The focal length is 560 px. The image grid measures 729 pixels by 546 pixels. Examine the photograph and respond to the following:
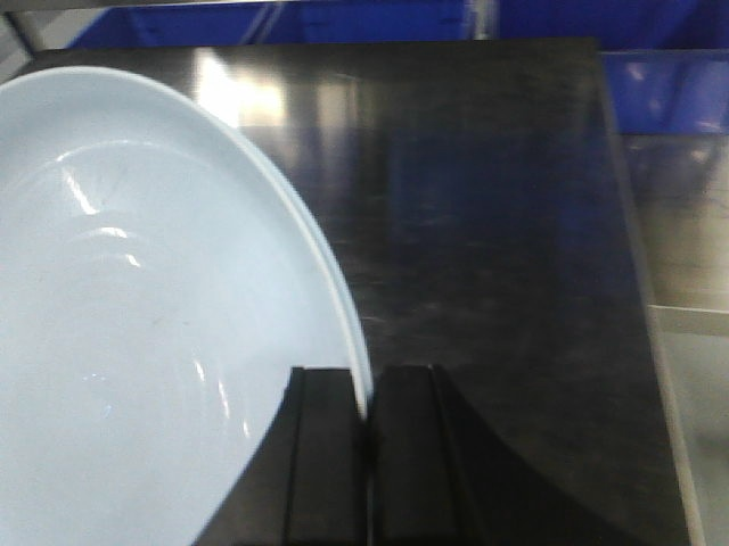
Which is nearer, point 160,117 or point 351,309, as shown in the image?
point 351,309

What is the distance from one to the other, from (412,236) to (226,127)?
301 mm

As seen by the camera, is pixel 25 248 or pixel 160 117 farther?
pixel 25 248

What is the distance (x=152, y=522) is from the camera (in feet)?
0.504

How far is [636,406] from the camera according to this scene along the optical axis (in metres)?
0.313

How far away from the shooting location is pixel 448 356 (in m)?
0.349

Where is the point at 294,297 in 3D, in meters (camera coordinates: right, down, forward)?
(-0.017, 0.010, 0.141)

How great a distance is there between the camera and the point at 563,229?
0.413 metres

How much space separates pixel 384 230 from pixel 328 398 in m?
0.334

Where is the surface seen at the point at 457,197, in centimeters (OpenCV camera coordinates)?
(7.5, -4.6, 44.7)

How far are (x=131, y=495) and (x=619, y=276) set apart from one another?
1.066 feet

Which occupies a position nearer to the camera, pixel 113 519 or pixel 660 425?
pixel 113 519

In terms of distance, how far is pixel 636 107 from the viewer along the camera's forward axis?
42.64 inches

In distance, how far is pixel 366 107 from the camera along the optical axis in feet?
1.785

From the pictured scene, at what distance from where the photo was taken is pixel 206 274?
0.152 meters

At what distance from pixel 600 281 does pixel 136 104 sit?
1.059 ft

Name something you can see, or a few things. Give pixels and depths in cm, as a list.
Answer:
- dark tabletop (478, 204): 44.0 cm

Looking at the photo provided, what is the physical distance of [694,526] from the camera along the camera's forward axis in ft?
0.877
